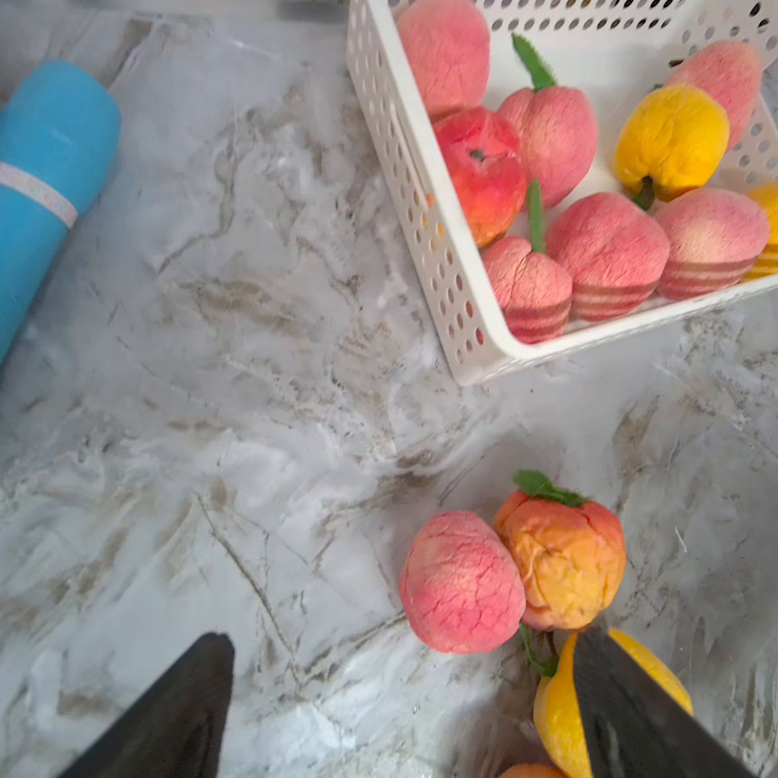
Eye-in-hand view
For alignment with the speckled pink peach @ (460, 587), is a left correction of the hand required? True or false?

False.

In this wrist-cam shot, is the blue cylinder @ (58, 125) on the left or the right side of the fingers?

Left.

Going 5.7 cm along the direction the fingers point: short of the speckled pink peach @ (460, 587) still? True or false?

True.

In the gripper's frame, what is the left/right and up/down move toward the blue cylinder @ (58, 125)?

16.2 cm to the left, then 10.5 cm up.

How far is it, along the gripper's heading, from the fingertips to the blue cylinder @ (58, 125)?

17.7 cm.

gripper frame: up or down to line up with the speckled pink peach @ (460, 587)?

Down.

